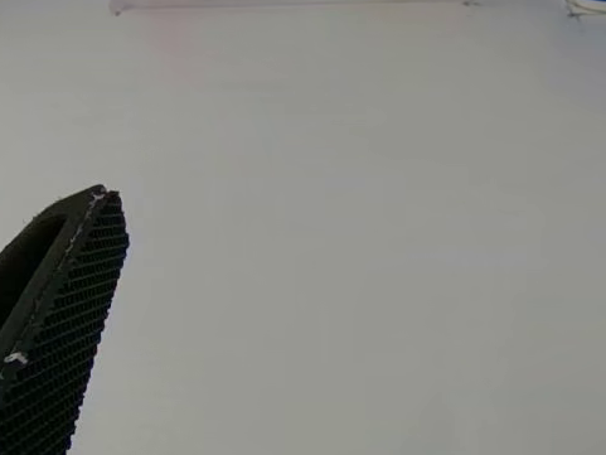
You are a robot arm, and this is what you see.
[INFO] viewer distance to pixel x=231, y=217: 14.4 in
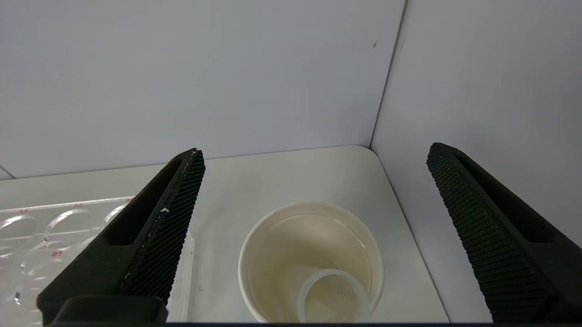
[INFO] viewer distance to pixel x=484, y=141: 6.5 in
